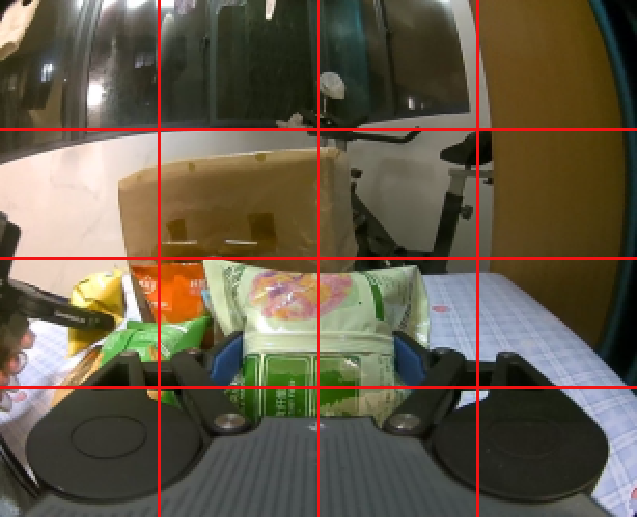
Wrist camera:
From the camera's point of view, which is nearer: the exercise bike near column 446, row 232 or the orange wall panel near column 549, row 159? The orange wall panel
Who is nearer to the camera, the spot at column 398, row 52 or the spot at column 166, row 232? The spot at column 166, row 232
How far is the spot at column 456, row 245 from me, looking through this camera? ~1150mm
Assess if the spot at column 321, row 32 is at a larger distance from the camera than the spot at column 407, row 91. Yes
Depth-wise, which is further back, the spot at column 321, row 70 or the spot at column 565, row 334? The spot at column 321, row 70
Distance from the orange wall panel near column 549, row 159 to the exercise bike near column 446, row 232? ~568mm
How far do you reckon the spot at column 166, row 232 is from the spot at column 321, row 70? ~1836mm
